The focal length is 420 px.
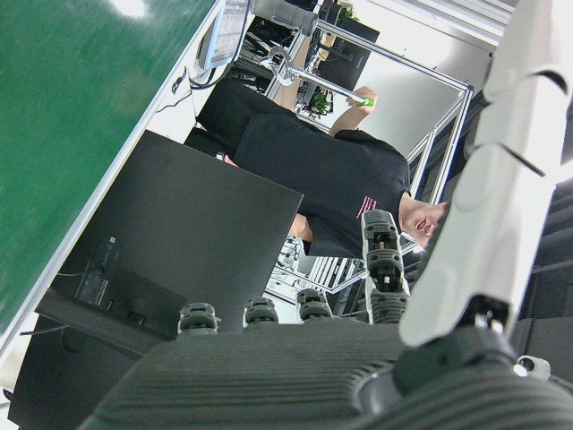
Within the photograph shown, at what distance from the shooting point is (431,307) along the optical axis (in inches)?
2.99

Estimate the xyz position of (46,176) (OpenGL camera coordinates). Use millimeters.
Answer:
(-123, 21, -210)

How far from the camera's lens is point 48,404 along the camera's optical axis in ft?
2.16

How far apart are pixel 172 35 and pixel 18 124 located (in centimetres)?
14.4

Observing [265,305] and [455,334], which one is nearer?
[455,334]

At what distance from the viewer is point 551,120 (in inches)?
2.90

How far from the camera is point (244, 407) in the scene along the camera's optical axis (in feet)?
0.25

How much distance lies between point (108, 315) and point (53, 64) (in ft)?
1.50

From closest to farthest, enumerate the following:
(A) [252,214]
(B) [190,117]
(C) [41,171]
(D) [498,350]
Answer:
(D) [498,350], (C) [41,171], (A) [252,214], (B) [190,117]

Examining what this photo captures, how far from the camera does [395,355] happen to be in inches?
3.39

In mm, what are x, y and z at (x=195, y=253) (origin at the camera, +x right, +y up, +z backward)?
(-139, -54, -626)

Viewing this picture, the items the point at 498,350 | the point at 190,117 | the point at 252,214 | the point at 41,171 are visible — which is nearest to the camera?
the point at 498,350

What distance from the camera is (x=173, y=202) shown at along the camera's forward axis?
0.63m

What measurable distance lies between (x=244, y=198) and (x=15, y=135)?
1.484 ft

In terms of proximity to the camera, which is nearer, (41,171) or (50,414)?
(41,171)

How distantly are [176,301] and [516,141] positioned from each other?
0.61 meters

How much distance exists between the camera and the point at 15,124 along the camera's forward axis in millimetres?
170

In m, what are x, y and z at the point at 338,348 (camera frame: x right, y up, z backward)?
(0.011, -0.028, -0.090)

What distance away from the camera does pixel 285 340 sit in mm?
94

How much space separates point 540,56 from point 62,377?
0.76 m

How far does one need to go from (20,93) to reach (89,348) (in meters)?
0.59

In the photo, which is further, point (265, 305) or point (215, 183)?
point (215, 183)

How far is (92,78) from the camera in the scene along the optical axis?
21.0cm
